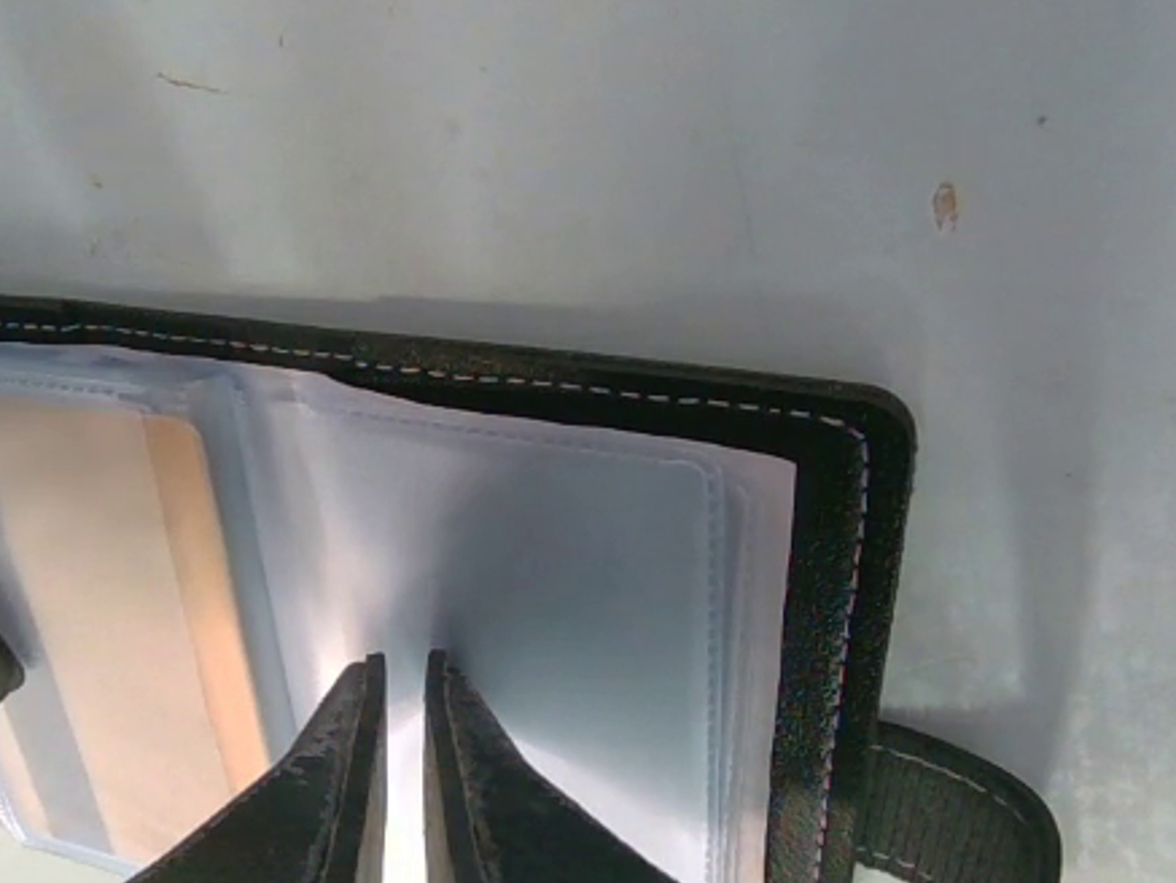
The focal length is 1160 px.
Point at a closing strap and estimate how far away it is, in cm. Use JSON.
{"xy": [956, 827], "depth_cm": 12.6}
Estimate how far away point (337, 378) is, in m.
0.130
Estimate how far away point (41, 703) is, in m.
0.183
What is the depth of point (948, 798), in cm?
12.4
